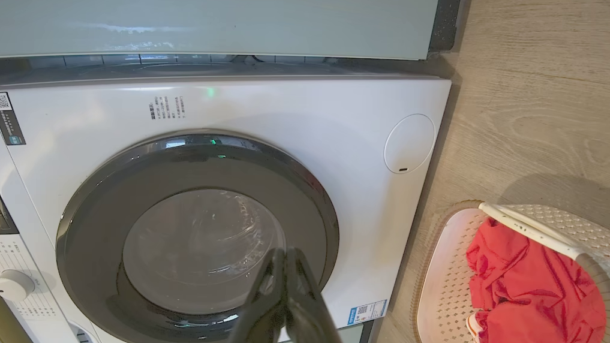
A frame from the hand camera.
- Is the white knob thinner than 78 mm in width?
- yes
- Imagine the robot picked up the white knob and placed it at the white handle. Would it have moved the object closer to the camera or farther from the camera?
- closer
- Which way in the image, up or down, should the robot move the white knob to put it at the white handle?
- up
- Getting the white washing machine seen at (125, 177) to the white handle means moving it which way on screen, right or left?
- right
